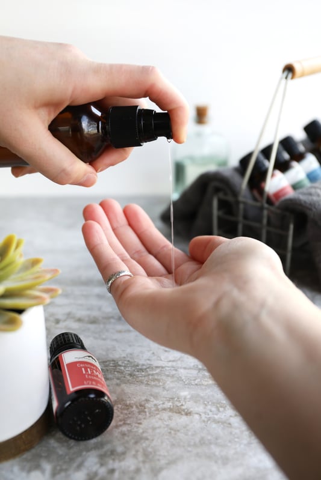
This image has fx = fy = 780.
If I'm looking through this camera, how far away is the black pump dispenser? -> About 44.5 cm
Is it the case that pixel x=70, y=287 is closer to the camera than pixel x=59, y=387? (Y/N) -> N
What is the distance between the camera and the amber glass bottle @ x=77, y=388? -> About 40.0 cm
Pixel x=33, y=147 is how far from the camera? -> About 44.0 cm
